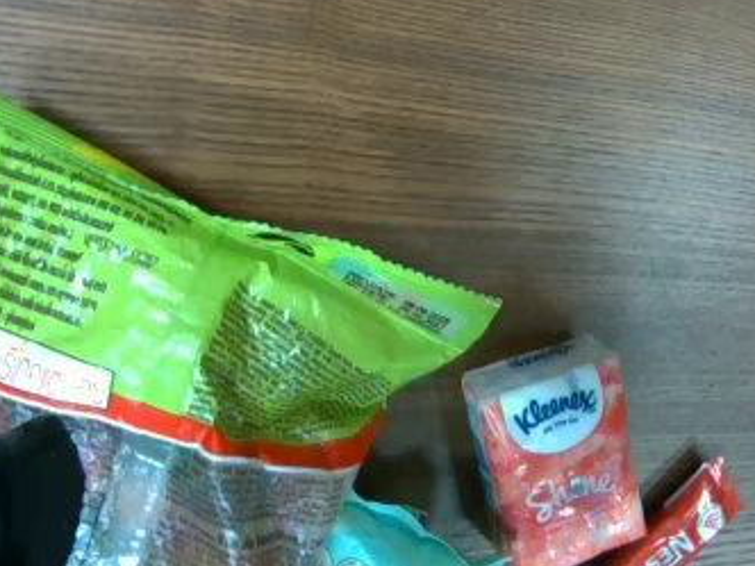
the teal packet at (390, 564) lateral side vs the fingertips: Left
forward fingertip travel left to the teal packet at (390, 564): 8.5cm
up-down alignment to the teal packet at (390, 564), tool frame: Down: 13.3cm
